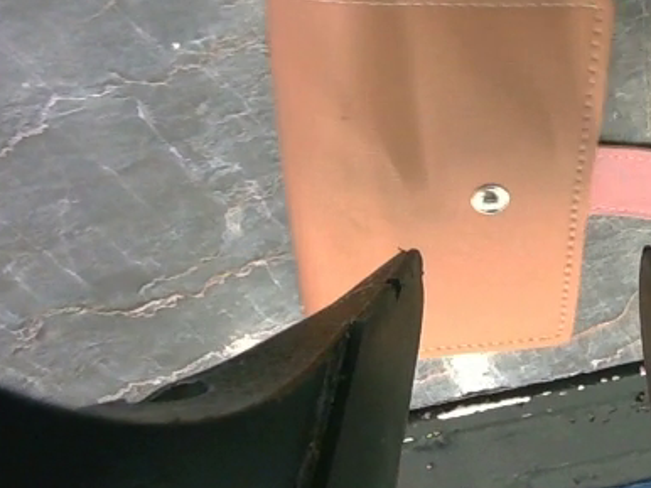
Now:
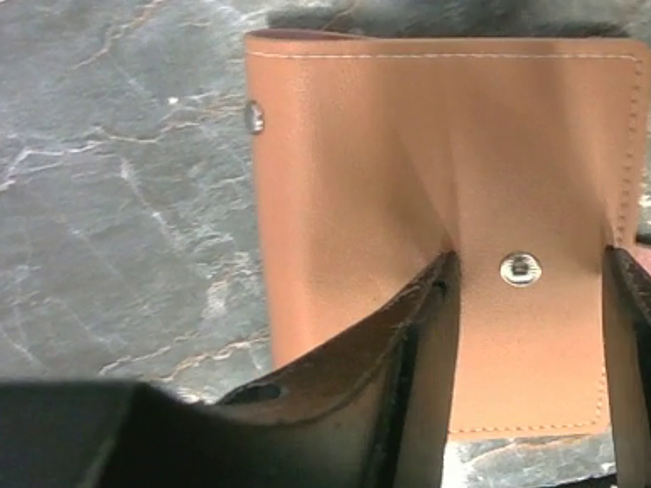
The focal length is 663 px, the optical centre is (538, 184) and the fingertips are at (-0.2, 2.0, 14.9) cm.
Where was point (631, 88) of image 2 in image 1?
[592, 34]
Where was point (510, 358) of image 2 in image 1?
[481, 281]
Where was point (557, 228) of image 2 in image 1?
[525, 161]
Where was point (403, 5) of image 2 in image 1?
out of view
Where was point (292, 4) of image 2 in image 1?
out of view
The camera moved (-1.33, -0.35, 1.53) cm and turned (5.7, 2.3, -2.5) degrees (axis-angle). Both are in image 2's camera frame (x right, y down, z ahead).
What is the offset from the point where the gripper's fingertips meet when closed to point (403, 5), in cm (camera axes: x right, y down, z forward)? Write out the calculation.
In image 1: out of view, so can't triangulate
Depth ≈ 13.7 cm
Right of the camera = (x - centre x) * depth / focal length = (403 - 538) * 13.7 / 663 = -2.8 cm
Down from the camera = (y - centre y) * depth / focal length = (5 - 184) * 13.7 / 663 = -3.7 cm
Offset = (right, down, depth) - fingertips = (-2.8, -3.7, 13.7) - (-0.2, 2.0, 14.9) = (-2.6, -5.7, -1.2) cm
If I closed now, would that point be between the fingertips? no
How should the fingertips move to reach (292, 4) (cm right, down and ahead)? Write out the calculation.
In image 1: out of view, so can't triangulate
Depth ≈ 13.4 cm
Right of the camera = (x - centre x) * depth / focal length = (292 - 538) * 13.4 / 663 = -5.0 cm
Down from the camera = (y - centre y) * depth / focal length = (4 - 184) * 13.4 / 663 = -3.6 cm
Offset = (right, down, depth) - fingertips = (-5.0, -3.6, 13.4) - (-0.2, 2.0, 14.9) = (-4.8, -5.6, -1.5) cm
If I closed now, would that point be between the fingertips? no
